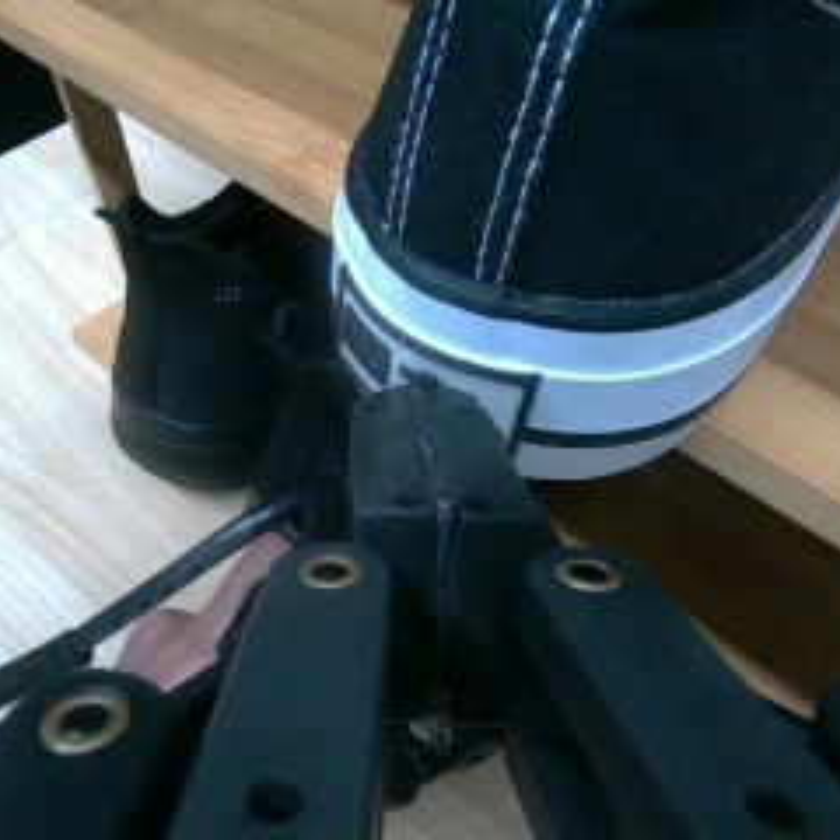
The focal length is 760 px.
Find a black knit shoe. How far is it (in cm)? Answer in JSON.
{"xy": [218, 260], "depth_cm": 26.1}
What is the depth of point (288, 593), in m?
0.071
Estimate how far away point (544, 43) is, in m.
0.098
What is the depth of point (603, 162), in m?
0.104
